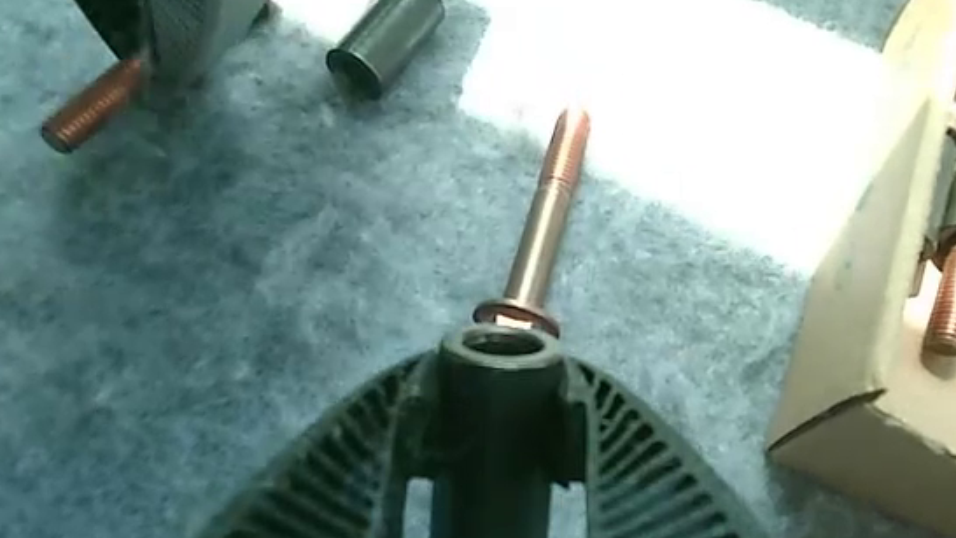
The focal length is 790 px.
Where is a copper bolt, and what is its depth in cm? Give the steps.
Location: (107, 95)
Edge pixels: (49, 144), (142, 65)
Size in the image = sqrt((142 - 49)**2 + (144 - 65)**2) = 122 px
Real size ~ 2.9 cm
Depth = focal length * real size / size in the image = 790 * 2.9 / 122 = 18.8 cm
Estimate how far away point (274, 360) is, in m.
0.180
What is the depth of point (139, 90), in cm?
20.0
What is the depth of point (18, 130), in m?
0.201
